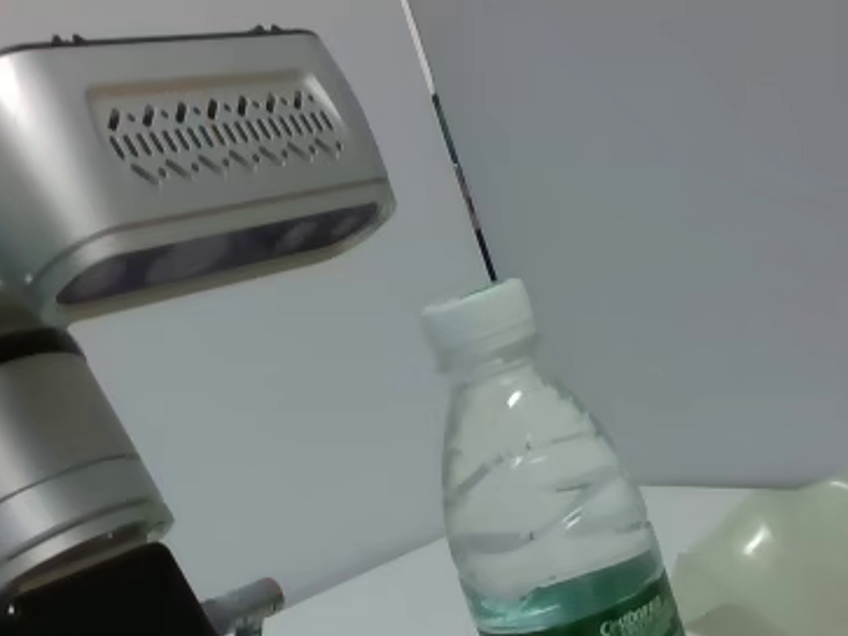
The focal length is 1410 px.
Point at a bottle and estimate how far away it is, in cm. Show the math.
Location: (557, 555)
Edge pixels: (472, 610), (657, 551)
Size in pixels = sqrt((657 - 472)^2 + (610 - 551)^2) = 194 px
Actual size: about 5.8 cm
Distance = focal length * actual size / size in pixels = 1410 * 5.8 / 194 = 42.2 cm
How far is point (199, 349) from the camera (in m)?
0.885
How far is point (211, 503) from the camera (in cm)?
89.1
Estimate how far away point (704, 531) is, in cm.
76.2
